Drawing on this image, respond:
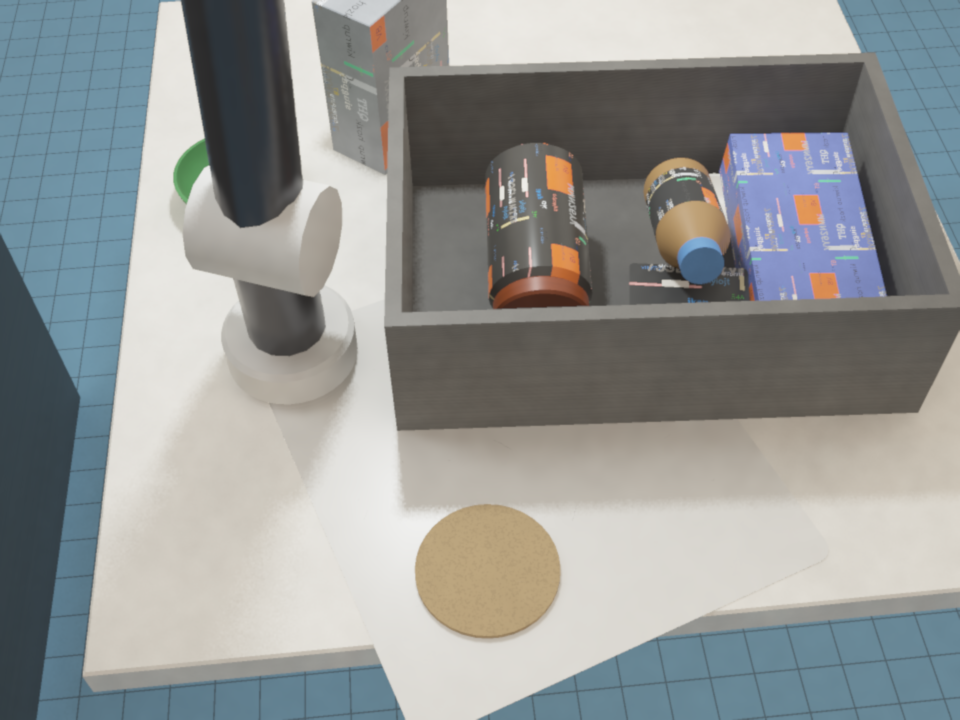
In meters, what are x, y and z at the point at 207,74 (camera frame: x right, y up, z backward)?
(-0.156, 0.164, -0.667)

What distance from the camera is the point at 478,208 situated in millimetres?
976

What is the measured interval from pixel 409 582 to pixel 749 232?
34.9cm

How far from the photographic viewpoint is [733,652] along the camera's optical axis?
4.682 feet

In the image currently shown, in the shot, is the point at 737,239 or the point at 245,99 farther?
the point at 737,239

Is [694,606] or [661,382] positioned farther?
[661,382]

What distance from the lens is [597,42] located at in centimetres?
111.5

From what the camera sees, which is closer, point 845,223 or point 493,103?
point 845,223

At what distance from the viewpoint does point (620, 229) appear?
96.0cm

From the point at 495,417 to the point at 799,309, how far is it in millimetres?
224

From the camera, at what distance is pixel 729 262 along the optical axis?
93.6 centimetres

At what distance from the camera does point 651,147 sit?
3.175ft

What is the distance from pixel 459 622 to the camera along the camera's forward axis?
2.457ft

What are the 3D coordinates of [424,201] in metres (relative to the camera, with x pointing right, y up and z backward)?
(-0.047, 0.134, -0.982)

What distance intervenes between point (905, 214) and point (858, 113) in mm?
129

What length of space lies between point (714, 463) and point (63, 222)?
1387 mm

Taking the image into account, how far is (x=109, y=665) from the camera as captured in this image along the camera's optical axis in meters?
0.739

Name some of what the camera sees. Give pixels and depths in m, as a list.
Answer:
- box (798, 217): 0.853 m
- coaster (487, 571): 0.771 m
